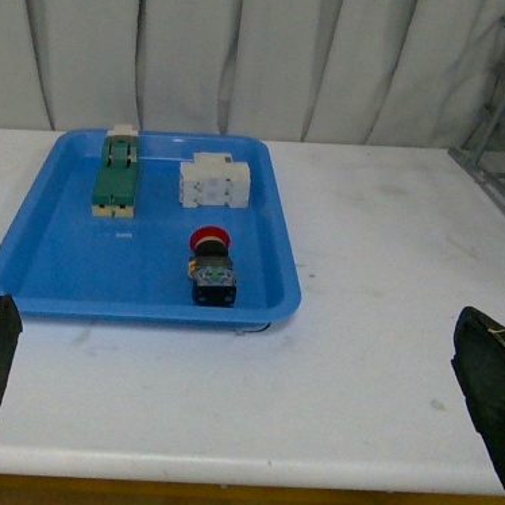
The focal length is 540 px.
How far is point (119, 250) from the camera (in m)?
0.531
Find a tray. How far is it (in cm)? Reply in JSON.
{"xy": [66, 262], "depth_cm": 51.3}
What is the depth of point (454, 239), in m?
0.567
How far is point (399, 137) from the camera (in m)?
0.736
